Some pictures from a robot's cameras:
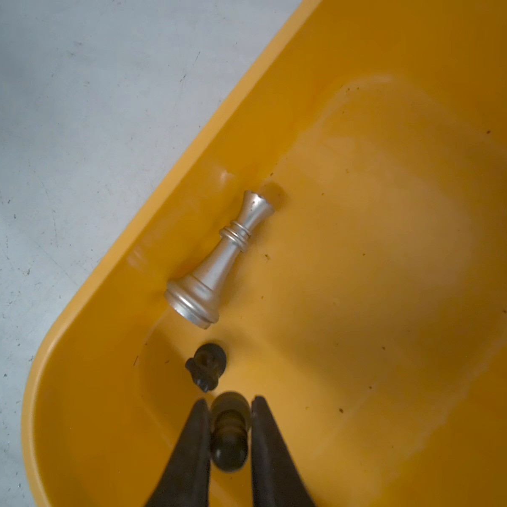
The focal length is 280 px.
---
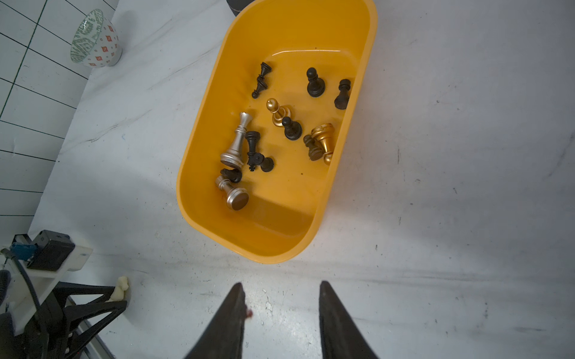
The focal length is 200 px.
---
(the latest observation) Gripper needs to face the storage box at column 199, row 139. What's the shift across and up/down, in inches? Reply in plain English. Pointing the fingers straight at the storage box at column 199, row 139 calls for a shift of 3.7 in to the left and 0.9 in up.
